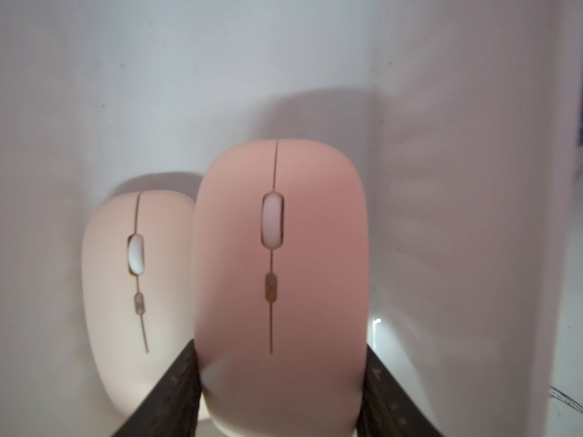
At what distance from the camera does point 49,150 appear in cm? 10.7
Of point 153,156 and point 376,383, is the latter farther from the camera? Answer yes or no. no
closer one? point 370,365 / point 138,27 point 370,365
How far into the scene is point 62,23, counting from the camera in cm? 10.1
